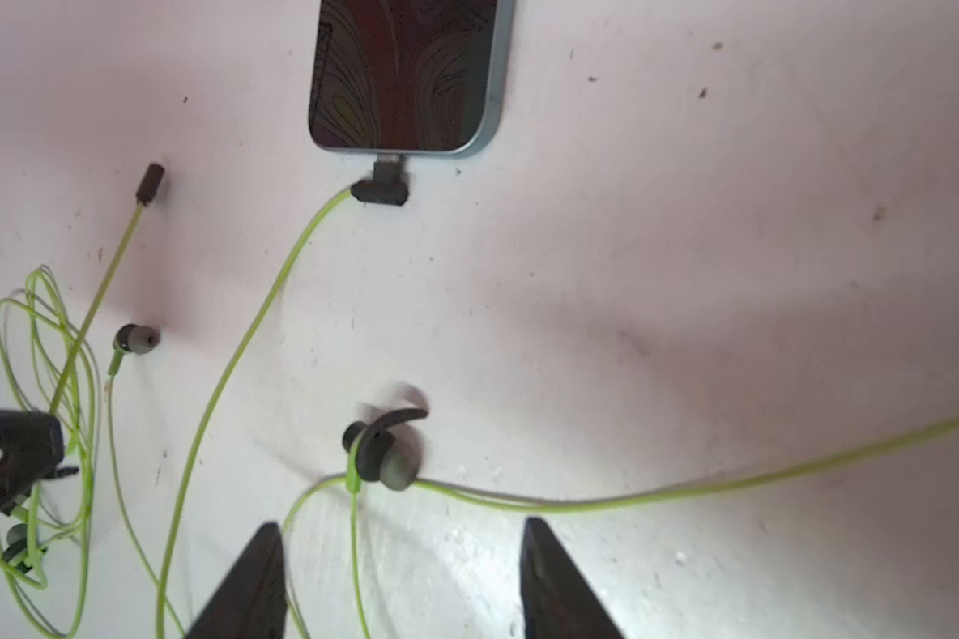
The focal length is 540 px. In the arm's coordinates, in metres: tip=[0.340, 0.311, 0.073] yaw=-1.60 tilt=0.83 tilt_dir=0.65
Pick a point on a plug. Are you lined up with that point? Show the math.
Plug: at (380, 189)
Where the gripper would land if lowered straight down: (539, 475)
Offset right in the image ≈ -0.048 m
Offset up in the image ≈ 0.077 m
Image right, in the arm's axes = (cos(yaw), sin(yaw)) = (cos(-1.60), sin(-1.60)) = (-0.029, -1.000)
Image up, in the arm's axes = (-sin(yaw), cos(yaw)) = (1.000, -0.029)
Move = offset right × image right + offset up × image up = -0.048 × (-0.029, -1.000) + 0.077 × (1.000, -0.029) = (0.078, 0.046) m
Goal = tip + move = (0.340, 0.311) + (0.078, 0.046) = (0.418, 0.357) m
Length of the move = √(0.078² + 0.046²) = 0.091 m
Lined up (within 0.02 m)? 0.091 ≥ 0.02, so no
